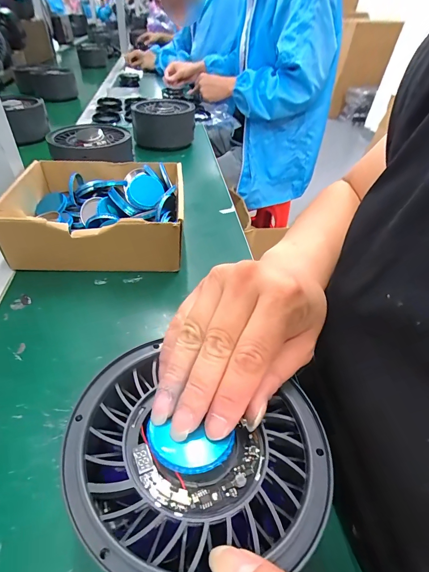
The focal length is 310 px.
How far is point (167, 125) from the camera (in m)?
0.64
